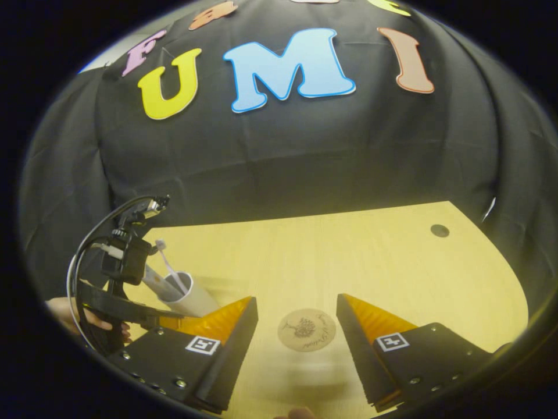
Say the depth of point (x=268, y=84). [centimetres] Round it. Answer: 42
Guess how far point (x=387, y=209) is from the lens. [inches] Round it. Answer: 19
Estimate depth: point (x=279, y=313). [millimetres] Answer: 281
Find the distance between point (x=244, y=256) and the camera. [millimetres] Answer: 442
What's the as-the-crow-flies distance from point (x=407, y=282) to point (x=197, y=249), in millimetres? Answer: 531
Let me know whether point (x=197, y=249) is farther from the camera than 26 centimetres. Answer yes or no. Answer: yes
